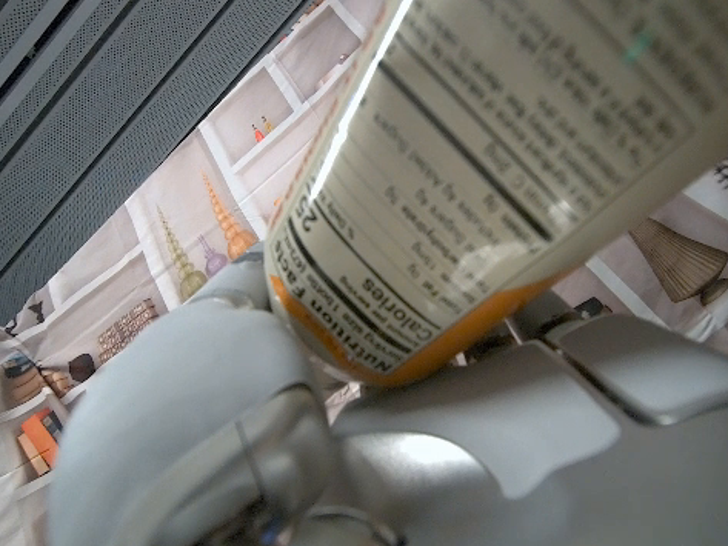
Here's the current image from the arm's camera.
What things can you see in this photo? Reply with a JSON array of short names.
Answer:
["bottle with a nutrition label", "robot gripper", "grey perforated panel", "fabric printed with shelves and ornaments"]
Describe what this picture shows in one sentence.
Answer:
A light grey robotic gripper holds a cream and orange bottle with a nutrition label, in front of a cloth printed with shelves of decorative objects and beneath a dark grey perforated panel.
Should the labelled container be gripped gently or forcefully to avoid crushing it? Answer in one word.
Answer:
Gently
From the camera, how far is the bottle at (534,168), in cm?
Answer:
5.2 cm
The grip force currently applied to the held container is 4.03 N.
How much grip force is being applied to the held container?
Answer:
4.03 N
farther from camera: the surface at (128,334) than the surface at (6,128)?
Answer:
Nope
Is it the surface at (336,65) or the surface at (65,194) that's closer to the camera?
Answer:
The surface at (336,65)
